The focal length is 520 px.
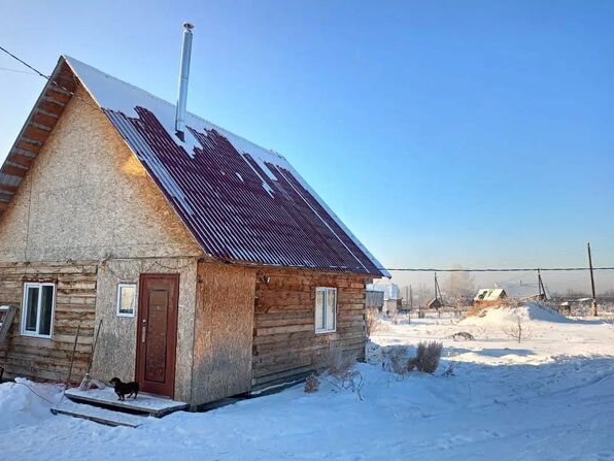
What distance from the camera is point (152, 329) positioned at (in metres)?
10.2

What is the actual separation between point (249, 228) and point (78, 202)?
3.93m

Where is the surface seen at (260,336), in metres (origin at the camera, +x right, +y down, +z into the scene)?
(-1.03, 2.32, 11.37)

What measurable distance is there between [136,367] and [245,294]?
102 inches

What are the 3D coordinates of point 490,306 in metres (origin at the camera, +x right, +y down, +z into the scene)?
(14.69, 6.09, 41.71)

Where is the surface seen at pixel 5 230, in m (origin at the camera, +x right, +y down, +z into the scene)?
(-7.66, 0.00, 13.17)

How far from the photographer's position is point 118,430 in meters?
8.26

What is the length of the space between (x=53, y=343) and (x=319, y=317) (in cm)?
652

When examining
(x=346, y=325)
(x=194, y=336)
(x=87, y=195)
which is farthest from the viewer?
(x=346, y=325)

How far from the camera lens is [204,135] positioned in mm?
14992

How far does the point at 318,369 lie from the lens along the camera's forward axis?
13.1m

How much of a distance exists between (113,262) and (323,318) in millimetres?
5821

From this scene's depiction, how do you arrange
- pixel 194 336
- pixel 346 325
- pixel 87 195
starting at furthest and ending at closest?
pixel 346 325 > pixel 87 195 > pixel 194 336

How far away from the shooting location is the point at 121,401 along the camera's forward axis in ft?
30.7

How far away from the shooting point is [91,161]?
1161 centimetres

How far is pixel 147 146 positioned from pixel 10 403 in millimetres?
5568

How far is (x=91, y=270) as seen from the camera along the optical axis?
11384 millimetres

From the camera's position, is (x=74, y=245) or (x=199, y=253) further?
(x=74, y=245)

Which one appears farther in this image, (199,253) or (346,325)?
(346,325)

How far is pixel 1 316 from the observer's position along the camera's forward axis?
1264 cm

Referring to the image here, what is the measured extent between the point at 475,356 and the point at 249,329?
10.5m

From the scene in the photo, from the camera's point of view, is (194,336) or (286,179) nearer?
(194,336)

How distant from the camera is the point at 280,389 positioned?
1178cm
